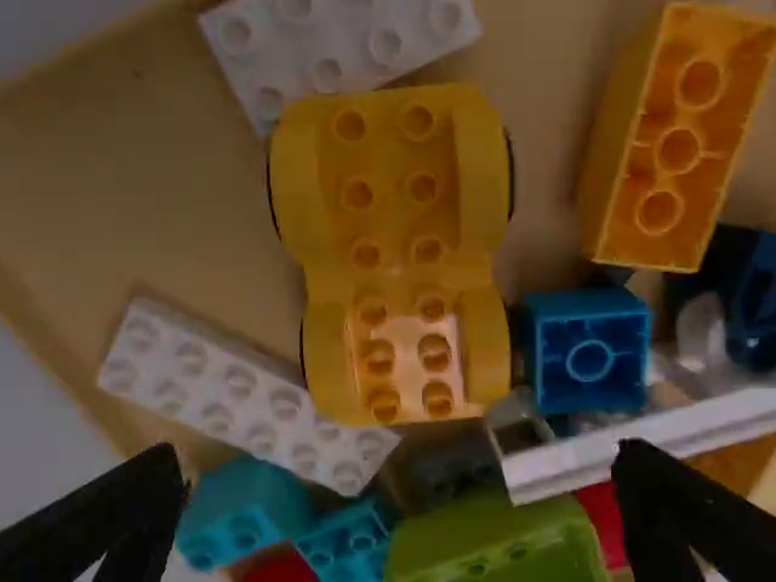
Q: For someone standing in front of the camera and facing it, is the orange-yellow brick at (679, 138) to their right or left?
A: Left
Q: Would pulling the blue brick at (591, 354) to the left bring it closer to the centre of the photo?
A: Yes
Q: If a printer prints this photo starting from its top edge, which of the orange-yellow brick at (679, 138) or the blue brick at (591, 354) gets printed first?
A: The orange-yellow brick
